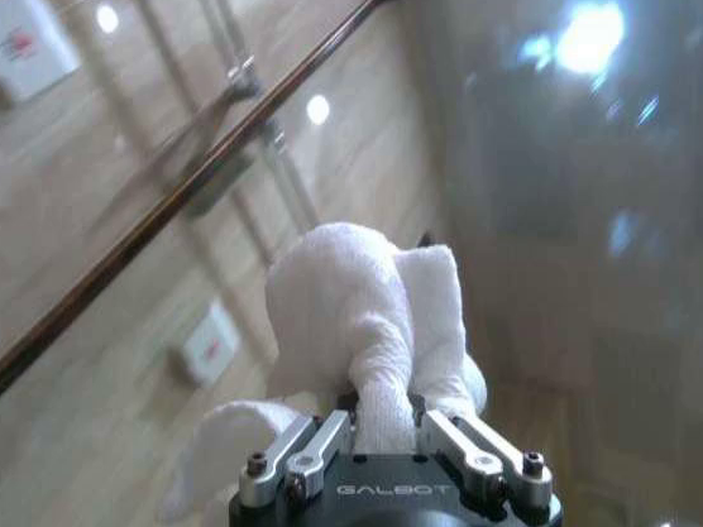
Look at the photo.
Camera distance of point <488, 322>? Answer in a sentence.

Judging by eye, point <488, 322> is 169.8 centimetres from the camera.

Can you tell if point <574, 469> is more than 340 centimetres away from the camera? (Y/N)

N.

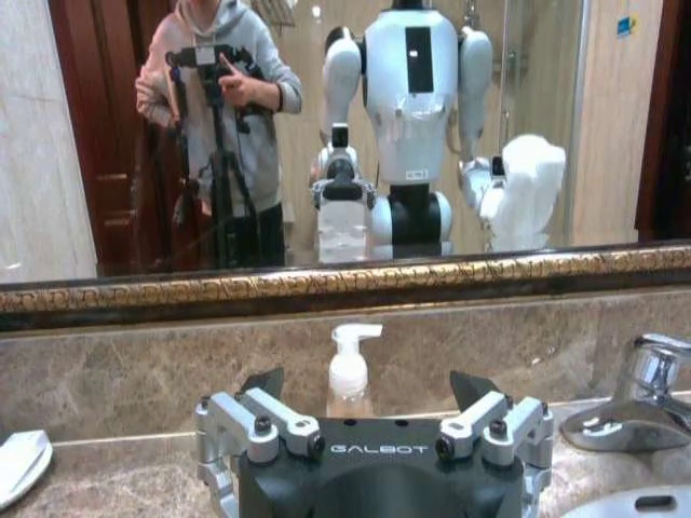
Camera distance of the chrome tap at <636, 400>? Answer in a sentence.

Judging by eye, the chrome tap at <636, 400> is 36.7 centimetres from the camera.

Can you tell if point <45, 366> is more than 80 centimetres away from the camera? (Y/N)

N.

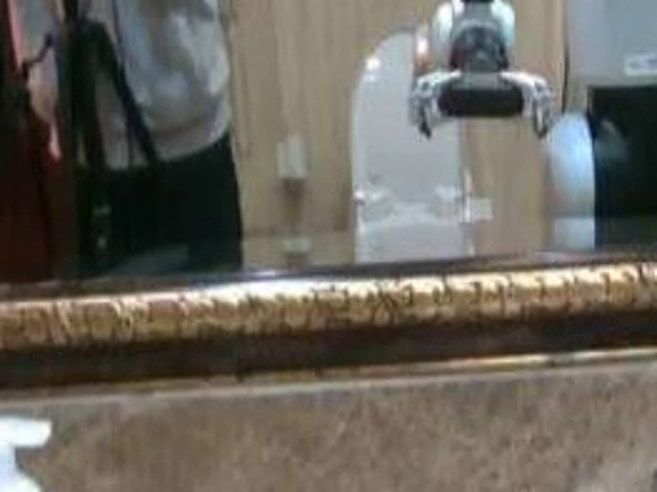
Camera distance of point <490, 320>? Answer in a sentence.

Judging by eye, point <490, 320> is 42.8 centimetres from the camera.

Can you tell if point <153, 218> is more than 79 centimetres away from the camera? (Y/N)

Y.

